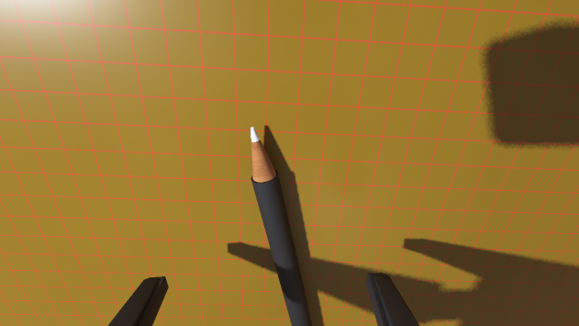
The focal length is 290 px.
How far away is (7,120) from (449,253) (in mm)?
198

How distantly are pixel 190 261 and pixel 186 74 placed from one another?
0.091 meters

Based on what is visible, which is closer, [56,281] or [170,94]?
[170,94]

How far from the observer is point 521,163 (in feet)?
0.400

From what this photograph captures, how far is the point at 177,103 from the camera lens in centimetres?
10.8

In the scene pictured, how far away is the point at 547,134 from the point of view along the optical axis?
116 millimetres

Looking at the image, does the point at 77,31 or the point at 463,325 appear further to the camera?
the point at 463,325

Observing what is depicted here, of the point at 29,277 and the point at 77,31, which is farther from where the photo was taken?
the point at 29,277

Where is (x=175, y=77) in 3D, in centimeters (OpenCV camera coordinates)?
(-4.0, -3.0, 10.4)

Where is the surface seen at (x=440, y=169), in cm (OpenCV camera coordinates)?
(6.4, 0.3, 12.3)

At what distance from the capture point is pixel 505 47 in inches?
3.96

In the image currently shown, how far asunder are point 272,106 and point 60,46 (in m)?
0.074

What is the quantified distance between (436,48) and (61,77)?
0.430 feet

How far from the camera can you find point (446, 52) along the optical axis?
0.332 ft

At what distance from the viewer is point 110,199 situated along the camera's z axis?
127mm

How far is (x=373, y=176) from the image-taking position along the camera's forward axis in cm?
12.4

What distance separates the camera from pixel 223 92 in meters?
0.106

